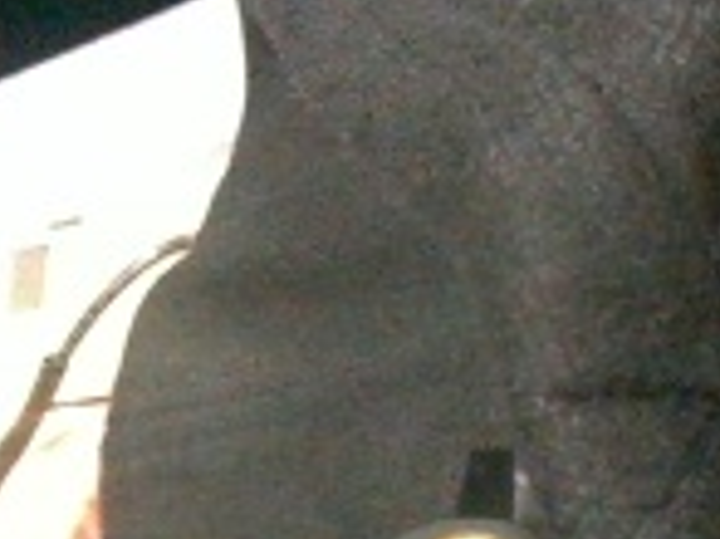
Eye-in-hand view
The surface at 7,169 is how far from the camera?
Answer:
Depth: 146 centimeters.
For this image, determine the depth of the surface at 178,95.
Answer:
It's about 144 centimeters away.
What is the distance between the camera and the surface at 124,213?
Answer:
62 centimeters from the camera.
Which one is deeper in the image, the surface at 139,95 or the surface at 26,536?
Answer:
My answer is the surface at 139,95.
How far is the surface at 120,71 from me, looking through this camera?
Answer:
Roughly 146 centimeters from the viewpoint.
